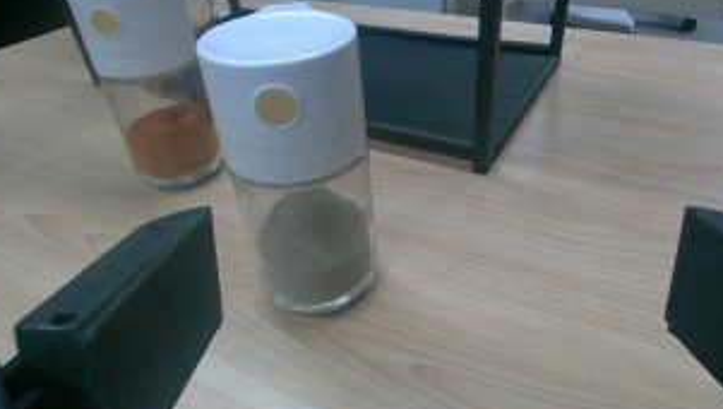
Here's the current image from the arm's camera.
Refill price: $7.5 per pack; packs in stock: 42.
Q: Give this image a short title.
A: Two seasoning jars before a gripper
Q: Say how far the point @ (299,164) is from point (116,386). I need it in cm. Return JSON.
A: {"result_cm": 14.5}
Q: Measure how far point (130,376) and point (92,6) are from each other. I need it in cm. Return JSON.
A: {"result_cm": 27.9}
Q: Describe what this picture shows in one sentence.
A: Two clear jars with white lids, one holding grey-brown powder and the other orange-brown powder, stand on a light wooden table near a black-framed rack, with dark gripper jaws at the edges of the view.
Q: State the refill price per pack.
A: The refill price is $7.5 per pack.
